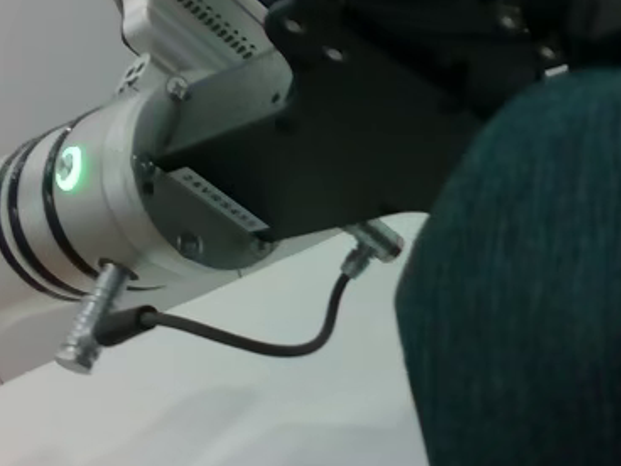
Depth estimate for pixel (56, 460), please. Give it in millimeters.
Around 552 millimeters.
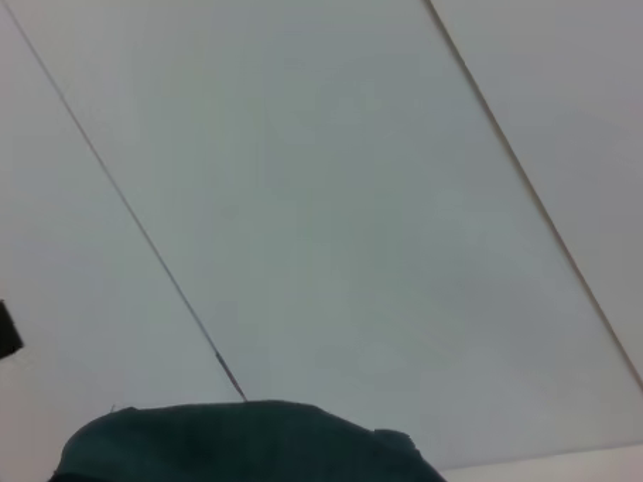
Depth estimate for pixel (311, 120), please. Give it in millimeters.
Around 582 millimeters.
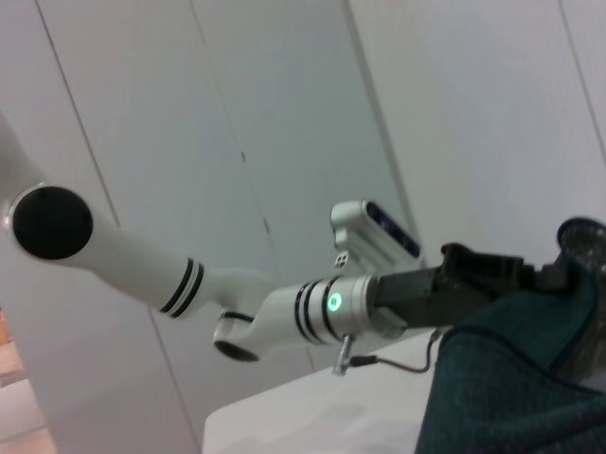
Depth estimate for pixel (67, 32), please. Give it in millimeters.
Around 1458 millimeters.
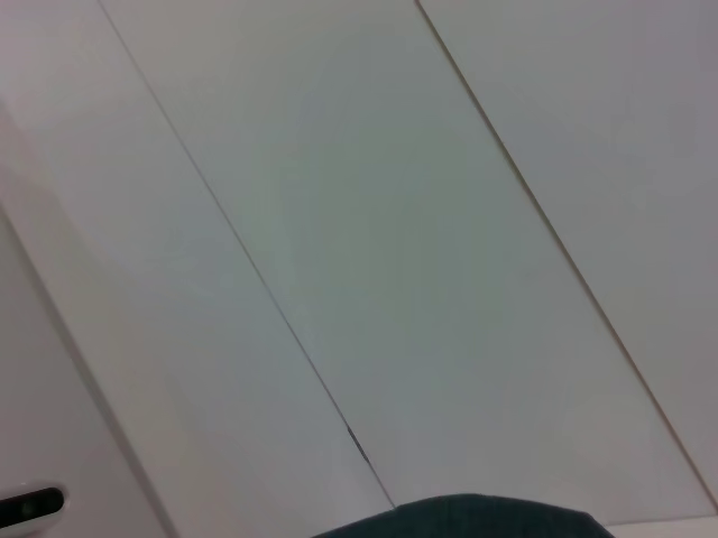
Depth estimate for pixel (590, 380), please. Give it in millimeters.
Around 523 millimeters.
